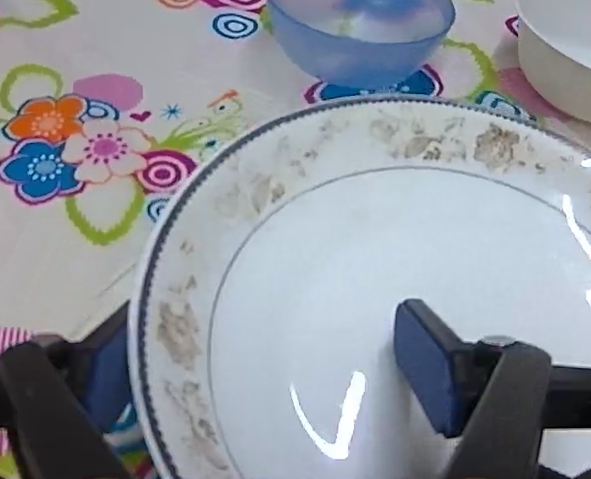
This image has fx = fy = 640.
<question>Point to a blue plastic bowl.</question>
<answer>[359, 19]</answer>
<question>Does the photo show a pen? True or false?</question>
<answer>false</answer>
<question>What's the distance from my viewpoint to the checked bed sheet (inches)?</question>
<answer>I can't answer that: there isn't a checked bed sheet in the photo.</answer>
